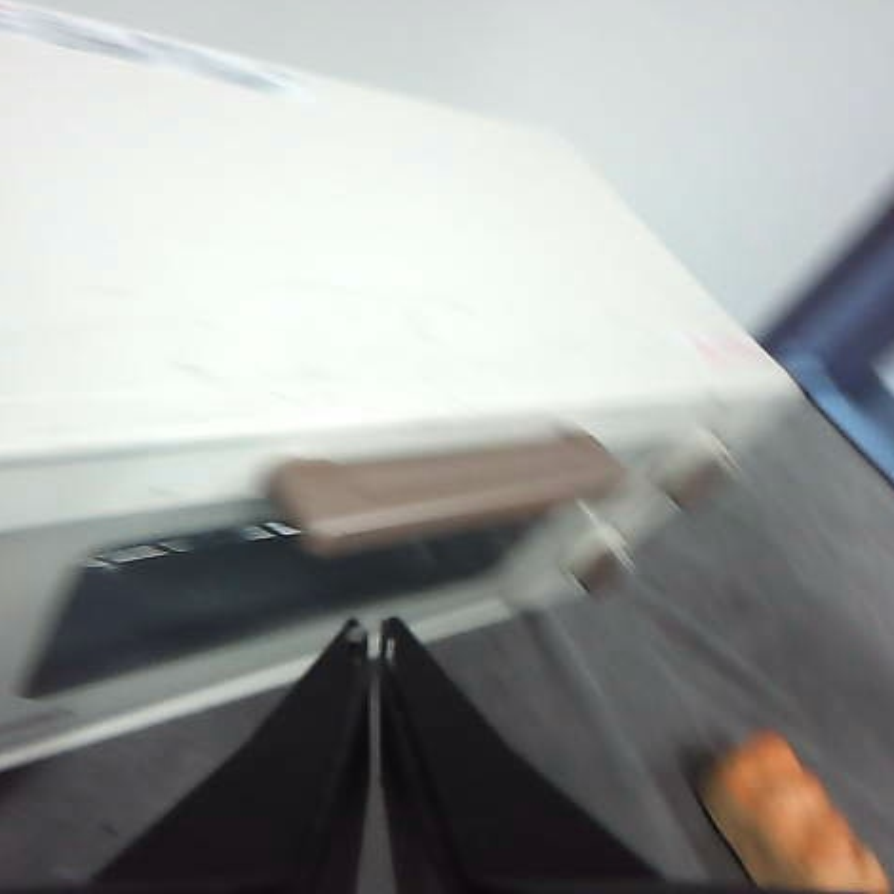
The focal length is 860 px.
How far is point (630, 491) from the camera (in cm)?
40.5
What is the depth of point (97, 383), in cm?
19.7
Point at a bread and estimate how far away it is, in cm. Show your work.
Position in the image: (784, 811)
Edge pixels: (737, 860), (828, 794)
Apparent size = sqrt((828 - 737)^2 + (860 - 794)^2) = 112 px
Physical size: about 6.1 cm
Distance from the camera = focal length * physical size / apparent size = 860 * 6.1 / 112 = 46.8 cm
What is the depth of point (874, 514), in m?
0.832
